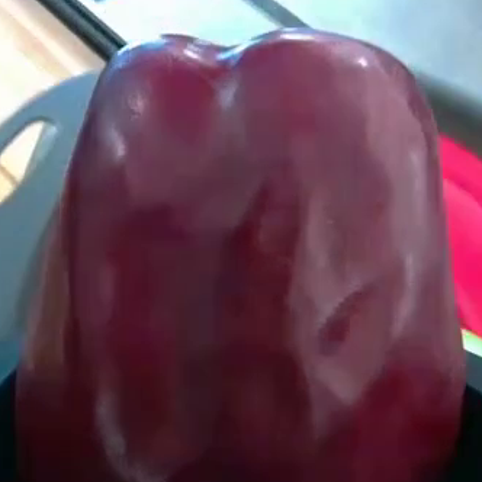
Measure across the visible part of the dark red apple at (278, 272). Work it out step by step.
Physical size ≈ 5.8 cm
Opposite edges: (41, 272), (450, 272)
Size in pixels = 450 - 41 = 409 px
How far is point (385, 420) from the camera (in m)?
0.061
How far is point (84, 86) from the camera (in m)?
0.148
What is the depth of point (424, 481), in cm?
6.5
